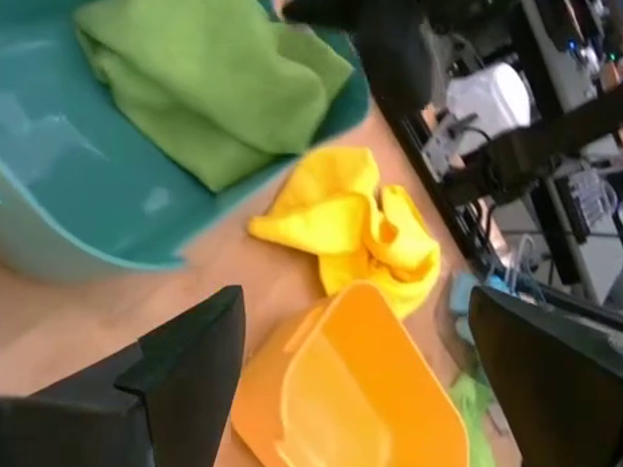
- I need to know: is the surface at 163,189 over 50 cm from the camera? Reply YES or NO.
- NO.
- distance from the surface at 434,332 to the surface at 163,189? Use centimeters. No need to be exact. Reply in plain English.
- The estimated distance from the surface at 163,189 to the surface at 434,332 is 38 cm.
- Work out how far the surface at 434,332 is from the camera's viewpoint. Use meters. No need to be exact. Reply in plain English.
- The surface at 434,332 is at a depth of 0.55 m.
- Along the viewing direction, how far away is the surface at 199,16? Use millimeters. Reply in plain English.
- The surface at 199,16 has a depth from the camera of 275 mm.
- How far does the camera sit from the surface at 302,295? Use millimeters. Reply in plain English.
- In camera coordinates, the surface at 302,295 has a depth of 398 mm.
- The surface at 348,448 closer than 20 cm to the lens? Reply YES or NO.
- NO.
